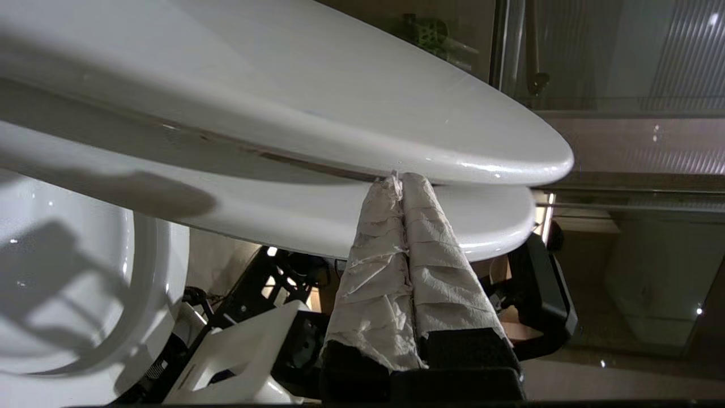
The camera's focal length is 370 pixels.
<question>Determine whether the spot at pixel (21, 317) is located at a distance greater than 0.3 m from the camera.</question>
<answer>yes</answer>
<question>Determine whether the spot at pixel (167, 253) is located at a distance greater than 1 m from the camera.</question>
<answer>no</answer>
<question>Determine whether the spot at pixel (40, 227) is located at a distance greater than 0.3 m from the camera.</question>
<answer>yes</answer>
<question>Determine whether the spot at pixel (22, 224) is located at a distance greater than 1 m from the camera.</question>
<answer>no</answer>
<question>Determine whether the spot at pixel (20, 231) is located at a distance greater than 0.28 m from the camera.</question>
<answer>yes</answer>
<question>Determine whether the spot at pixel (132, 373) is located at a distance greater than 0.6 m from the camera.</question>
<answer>no</answer>
